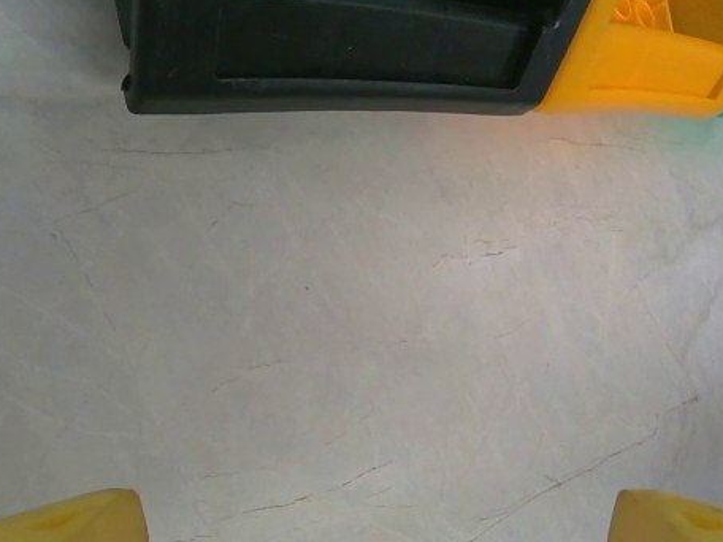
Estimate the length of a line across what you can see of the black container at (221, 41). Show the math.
True size ≈ 12.0 cm
Opposite edges: (118, 11), (584, 11)
Size in pixels = 584 - 118 = 466 px
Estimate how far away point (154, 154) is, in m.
0.150
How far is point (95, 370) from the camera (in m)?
0.134
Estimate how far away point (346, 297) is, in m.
0.174
